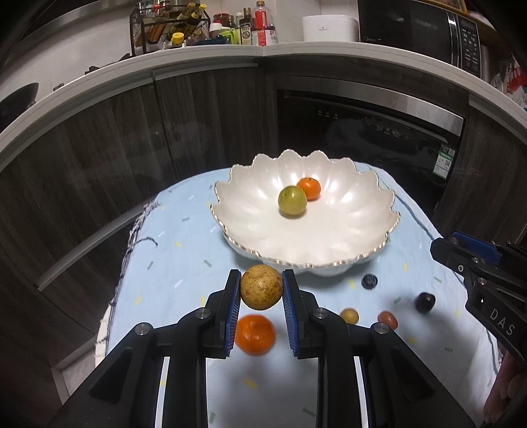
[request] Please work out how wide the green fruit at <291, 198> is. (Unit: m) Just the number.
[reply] 0.047
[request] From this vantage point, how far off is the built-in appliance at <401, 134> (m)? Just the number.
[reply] 0.388
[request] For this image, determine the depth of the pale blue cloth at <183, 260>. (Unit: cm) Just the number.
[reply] 28.7
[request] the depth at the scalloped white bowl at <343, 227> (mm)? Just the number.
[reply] 311
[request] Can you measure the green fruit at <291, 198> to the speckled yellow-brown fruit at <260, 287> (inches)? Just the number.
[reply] 8.9
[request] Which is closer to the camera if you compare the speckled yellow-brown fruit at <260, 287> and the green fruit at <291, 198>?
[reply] speckled yellow-brown fruit
